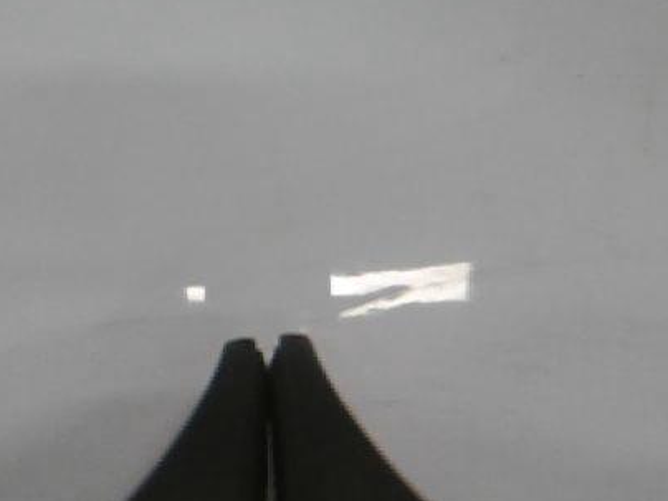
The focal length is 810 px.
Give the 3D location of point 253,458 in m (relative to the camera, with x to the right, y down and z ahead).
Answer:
(-0.008, 0.021, 0.085)

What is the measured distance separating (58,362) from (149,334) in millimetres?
19

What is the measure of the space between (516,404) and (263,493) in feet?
0.307

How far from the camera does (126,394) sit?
0.540 feet

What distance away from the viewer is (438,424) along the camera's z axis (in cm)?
16.6

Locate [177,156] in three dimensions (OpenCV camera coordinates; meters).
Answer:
(-0.032, -0.019, 0.165)

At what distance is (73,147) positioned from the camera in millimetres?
163

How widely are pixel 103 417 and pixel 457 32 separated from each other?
10.7 cm

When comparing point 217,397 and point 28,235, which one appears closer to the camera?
point 217,397

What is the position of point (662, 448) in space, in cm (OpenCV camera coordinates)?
(6.3, 3.8, 16.9)

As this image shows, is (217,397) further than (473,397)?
No

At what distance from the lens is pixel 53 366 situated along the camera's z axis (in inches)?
6.46

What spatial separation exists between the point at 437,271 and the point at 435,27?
2.01 inches

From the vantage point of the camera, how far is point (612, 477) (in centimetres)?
16.7

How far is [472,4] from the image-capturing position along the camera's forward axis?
0.556 ft

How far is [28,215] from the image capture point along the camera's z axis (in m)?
0.163

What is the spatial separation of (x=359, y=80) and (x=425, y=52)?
0.015 metres

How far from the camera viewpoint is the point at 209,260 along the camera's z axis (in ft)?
0.547

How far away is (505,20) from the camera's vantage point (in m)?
0.170

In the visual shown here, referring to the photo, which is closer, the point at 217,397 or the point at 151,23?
the point at 217,397
